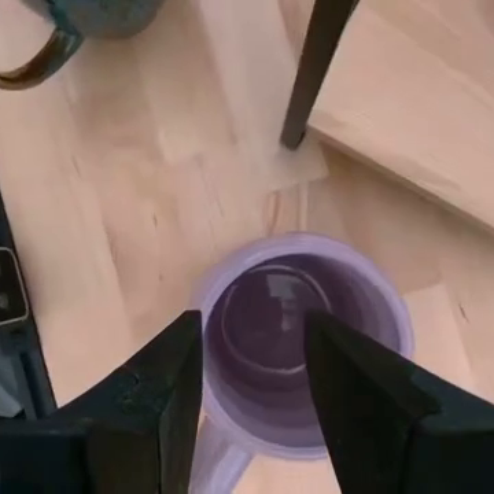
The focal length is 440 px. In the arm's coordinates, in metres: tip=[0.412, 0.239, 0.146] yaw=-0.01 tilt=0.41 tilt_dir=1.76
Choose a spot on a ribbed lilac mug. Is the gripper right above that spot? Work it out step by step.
Ribbed lilac mug: pixel (254, 365)
Going straight down, the gripper lands at: (256, 293)
Error right in the image ≈ -0.001 m
Error up in the image ≈ -0.042 m
Image right, in the arm's axes = (cos(yaw), sin(yaw)) = (cos(-0.01), sin(-0.01)) = (1.000, -0.010)
Image up, in the arm's axes = (-sin(yaw), cos(yaw)) = (0.010, 1.000)
Move = error right × image right + error up × image up = -0.001 × (1.000, -0.010) + (-0.042) × (0.010, 1.000) = (-0.001, -0.042) m
Target = tip + move = (0.412, 0.239) + (-0.001, -0.042) = (0.411, 0.197) m
Length of the move = √((-0.001)² + (-0.042)²) = 0.042 m
Lined up (within 0.02 m)? 0.042 ≥ 0.02, so no
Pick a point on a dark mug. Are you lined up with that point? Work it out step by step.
Dark mug: pixel (102, 26)
Going straight down, the gripper lands at: (256, 293)
Error right in the image ≈ -0.080 m
Error up in the image ≈ 0.142 m
Image right, in the arm's axes = (cos(yaw), sin(yaw)) = (cos(-0.01), sin(-0.01)) = (1.000, -0.010)
Image up, in the arm's axes = (-sin(yaw), cos(yaw)) = (0.010, 1.000)
Move = error right × image right + error up × image up = -0.080 × (1.000, -0.010) + 0.142 × (0.010, 1.000) = (-0.079, 0.143) m
Target = tip + move = (0.412, 0.239) + (-0.079, 0.143) = (0.333, 0.382) m
Length of the move = √((-0.079)² + 0.143²) = 0.163 m
Lined up (within 0.02 m)? 0.163 ≥ 0.02, so no
